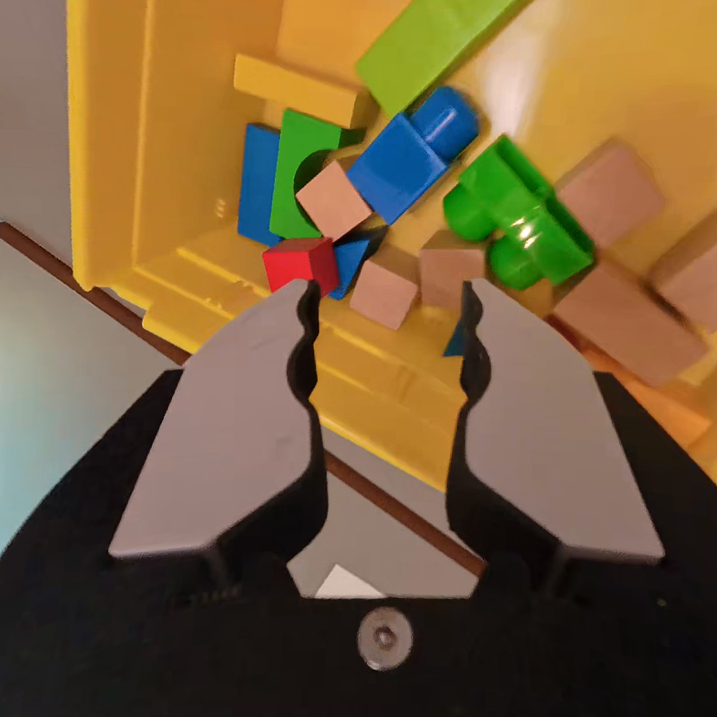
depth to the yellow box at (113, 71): 16.3 cm
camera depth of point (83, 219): 18.8 cm
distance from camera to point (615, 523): 6.4 cm
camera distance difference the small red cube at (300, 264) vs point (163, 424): 12.9 cm
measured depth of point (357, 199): 21.0 cm
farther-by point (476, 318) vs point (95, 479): 3.4 cm
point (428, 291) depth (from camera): 21.7 cm
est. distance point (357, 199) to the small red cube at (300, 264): 4.0 cm
